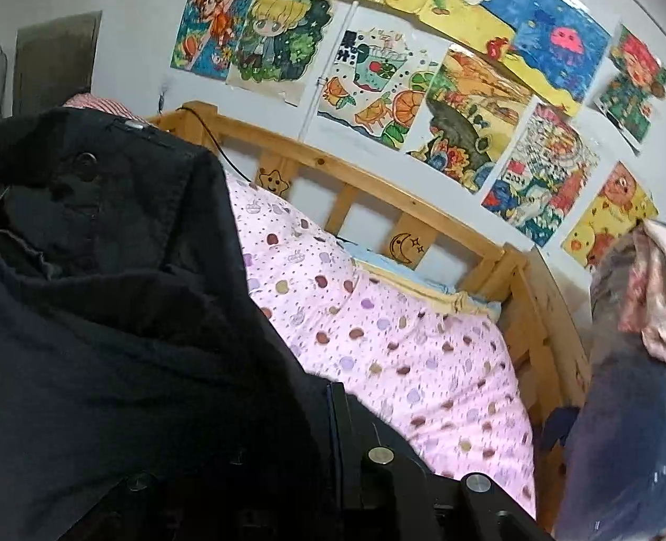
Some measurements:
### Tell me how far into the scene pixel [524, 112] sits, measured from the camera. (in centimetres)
75.5 centimetres, roughly.

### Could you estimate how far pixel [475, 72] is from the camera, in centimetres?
Its depth is about 71.9 centimetres.

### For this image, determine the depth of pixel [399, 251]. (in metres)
1.049 metres or so.

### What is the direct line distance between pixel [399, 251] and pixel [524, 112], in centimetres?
Best guess: 61.6 centimetres.

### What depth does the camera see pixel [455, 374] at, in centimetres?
About 47.7 centimetres from the camera.

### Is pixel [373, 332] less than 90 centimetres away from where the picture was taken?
yes

